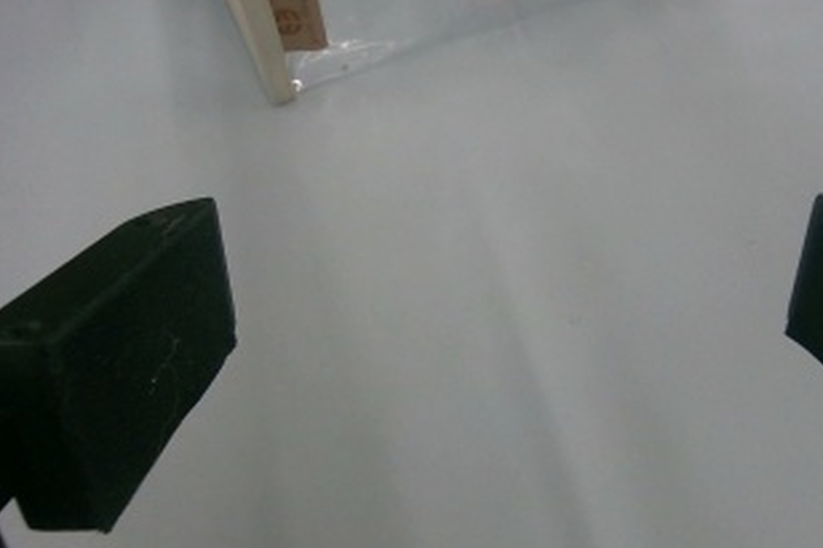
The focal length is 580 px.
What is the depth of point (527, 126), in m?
0.251
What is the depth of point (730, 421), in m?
0.209
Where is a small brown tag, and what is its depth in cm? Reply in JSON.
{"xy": [295, 17], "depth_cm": 21.6}
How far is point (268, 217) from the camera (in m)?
0.236
